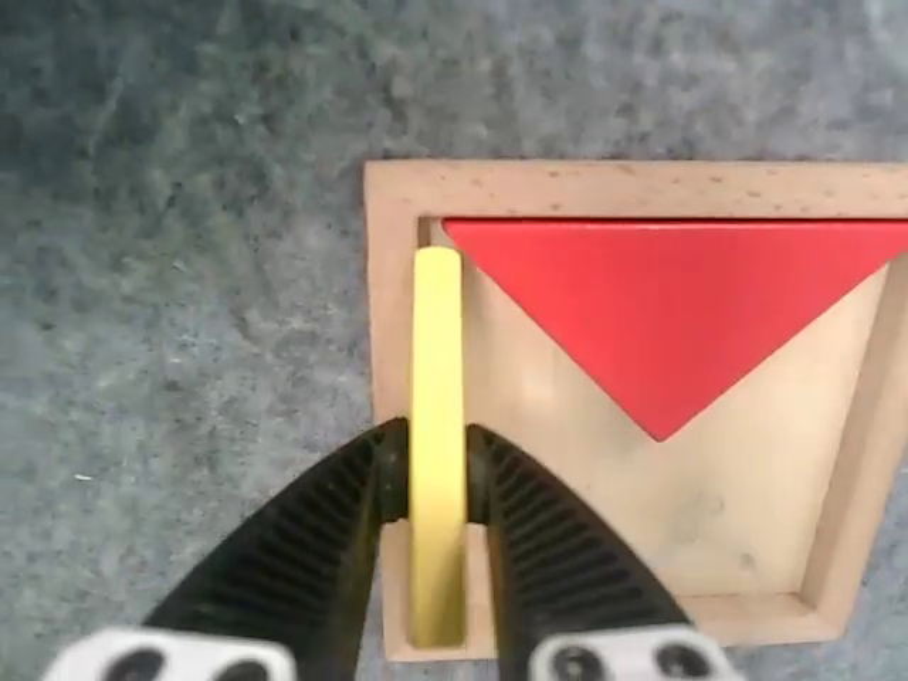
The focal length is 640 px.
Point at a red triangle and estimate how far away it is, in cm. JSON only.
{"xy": [666, 305], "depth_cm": 13.3}
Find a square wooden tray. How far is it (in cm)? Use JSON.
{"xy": [392, 285], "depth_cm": 12.6}
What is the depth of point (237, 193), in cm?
12.4
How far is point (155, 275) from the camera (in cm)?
12.7
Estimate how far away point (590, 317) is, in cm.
13.3
